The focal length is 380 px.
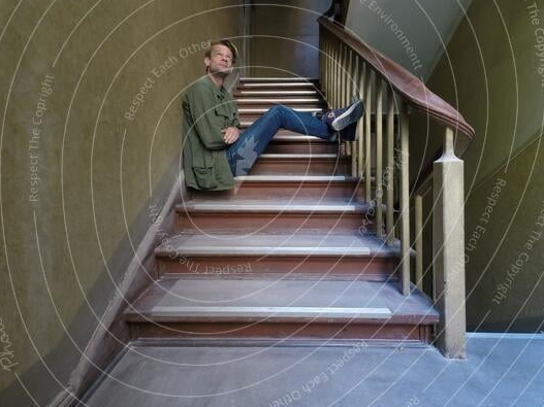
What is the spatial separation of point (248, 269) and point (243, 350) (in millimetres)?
341

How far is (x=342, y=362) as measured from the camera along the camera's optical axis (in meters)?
0.97

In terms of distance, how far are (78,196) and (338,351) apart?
2.48 ft

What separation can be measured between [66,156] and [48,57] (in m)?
0.20

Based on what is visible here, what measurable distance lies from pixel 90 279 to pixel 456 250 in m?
0.92

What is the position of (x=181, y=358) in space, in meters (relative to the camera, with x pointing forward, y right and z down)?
(0.98, -0.24, 0.40)

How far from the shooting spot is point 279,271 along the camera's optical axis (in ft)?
4.28

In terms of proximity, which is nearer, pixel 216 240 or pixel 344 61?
pixel 216 240

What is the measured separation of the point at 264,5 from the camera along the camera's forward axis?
504 cm

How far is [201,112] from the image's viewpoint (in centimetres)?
159

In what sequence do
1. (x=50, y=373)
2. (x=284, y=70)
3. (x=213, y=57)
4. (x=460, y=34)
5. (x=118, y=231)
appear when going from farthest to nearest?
(x=284, y=70) > (x=460, y=34) > (x=213, y=57) > (x=118, y=231) > (x=50, y=373)

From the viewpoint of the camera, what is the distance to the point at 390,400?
0.84m

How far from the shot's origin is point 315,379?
35.2 inches

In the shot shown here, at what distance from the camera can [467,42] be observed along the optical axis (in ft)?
8.14

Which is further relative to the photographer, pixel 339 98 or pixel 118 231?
pixel 339 98

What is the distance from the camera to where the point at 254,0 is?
497cm

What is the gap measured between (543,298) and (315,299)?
1199 mm

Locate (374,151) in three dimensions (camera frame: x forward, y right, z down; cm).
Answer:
(175, 45, -23)

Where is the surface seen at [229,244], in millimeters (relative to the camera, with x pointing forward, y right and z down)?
(1357, -155, 146)

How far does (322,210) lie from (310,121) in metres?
0.60

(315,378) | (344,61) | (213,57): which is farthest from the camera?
(344,61)

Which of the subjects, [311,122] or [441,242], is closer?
[441,242]

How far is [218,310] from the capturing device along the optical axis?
3.45 ft
